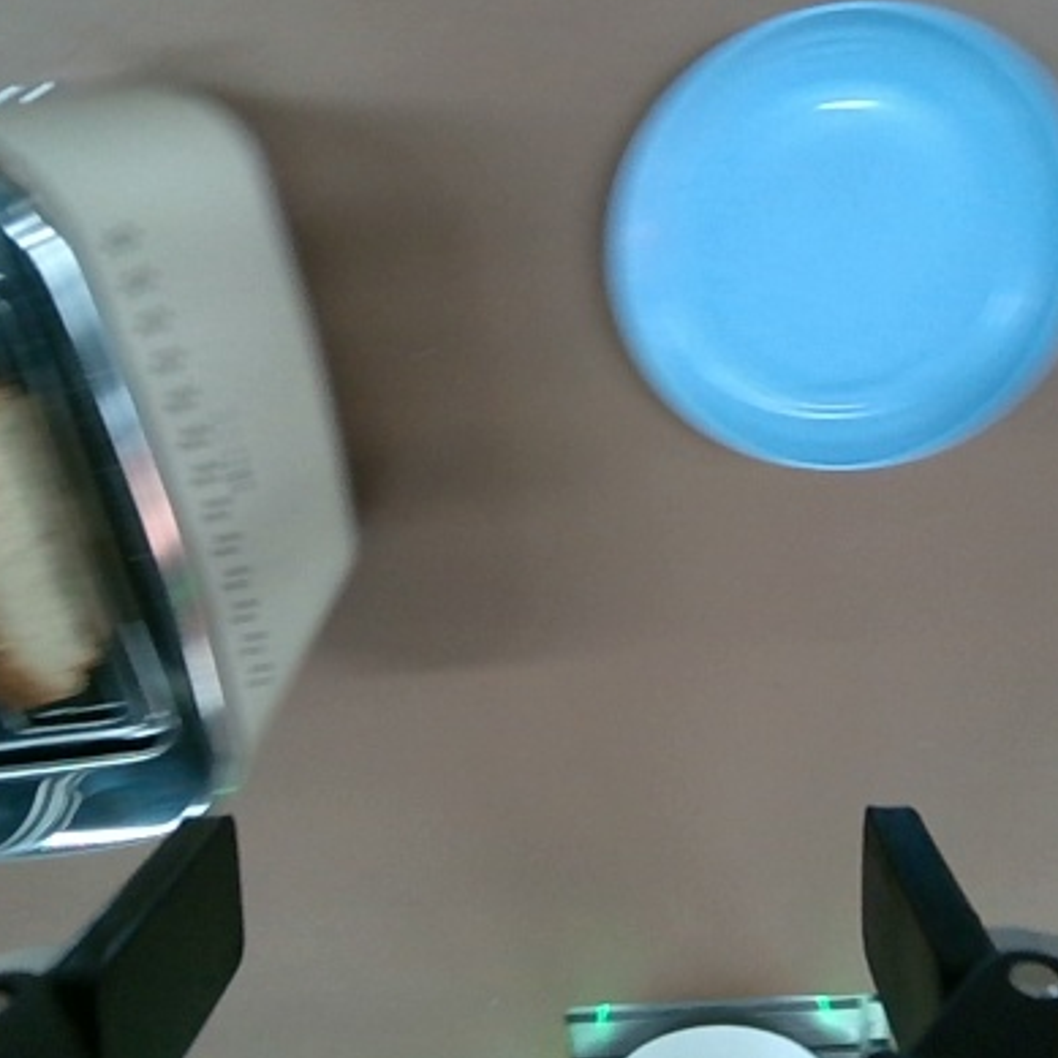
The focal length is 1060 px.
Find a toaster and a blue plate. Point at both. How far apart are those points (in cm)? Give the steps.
Toaster: at (82, 248), depth ≈ 30.3 cm
Blue plate: at (855, 221), depth ≈ 45.6 cm
Offset in the image plane ≈ 25.9 cm
Depth offset = 45.6 − 30.3 = 15.3 cm
Total distance = √(offset in the image plane² + depth offset²) = √(25.9² + 15.3²) = 30.1 cm
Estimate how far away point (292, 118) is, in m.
0.45
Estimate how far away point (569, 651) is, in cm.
54.5
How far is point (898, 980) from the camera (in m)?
0.13
